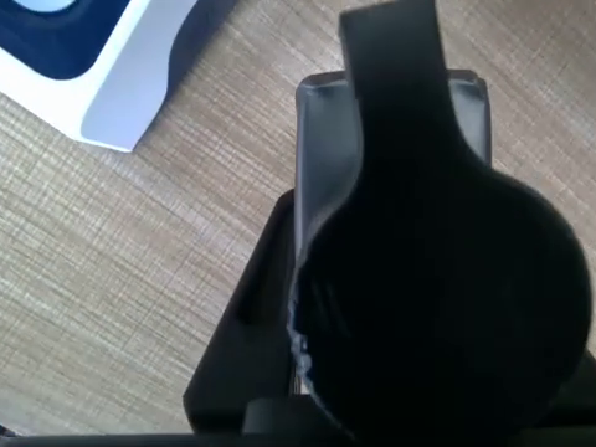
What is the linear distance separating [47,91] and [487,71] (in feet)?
0.514

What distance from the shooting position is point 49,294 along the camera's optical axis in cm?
17.5

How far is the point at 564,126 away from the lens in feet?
0.552

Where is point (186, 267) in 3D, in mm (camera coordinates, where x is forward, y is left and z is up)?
(175, 46, -18)

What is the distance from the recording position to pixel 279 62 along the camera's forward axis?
162mm

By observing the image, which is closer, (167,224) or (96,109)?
(96,109)

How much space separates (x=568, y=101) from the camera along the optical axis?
16.6 centimetres

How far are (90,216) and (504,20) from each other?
18.6 cm

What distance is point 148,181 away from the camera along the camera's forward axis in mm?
168

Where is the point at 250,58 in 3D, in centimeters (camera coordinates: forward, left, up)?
(16.1, 1.8, 6.5)

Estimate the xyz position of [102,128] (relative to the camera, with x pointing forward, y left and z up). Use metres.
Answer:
(0.140, 0.064, 0.031)

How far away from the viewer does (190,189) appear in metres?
0.169

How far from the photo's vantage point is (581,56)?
163 mm

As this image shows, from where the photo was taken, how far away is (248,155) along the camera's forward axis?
0.168 meters

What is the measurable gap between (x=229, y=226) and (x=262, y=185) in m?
0.022

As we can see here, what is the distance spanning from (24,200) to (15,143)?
2.2 centimetres

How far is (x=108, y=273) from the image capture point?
0.573ft

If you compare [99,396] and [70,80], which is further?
[99,396]

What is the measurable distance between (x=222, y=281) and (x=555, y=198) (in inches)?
5.99

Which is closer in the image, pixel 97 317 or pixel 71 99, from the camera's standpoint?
pixel 71 99

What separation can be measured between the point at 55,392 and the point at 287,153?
0.143m
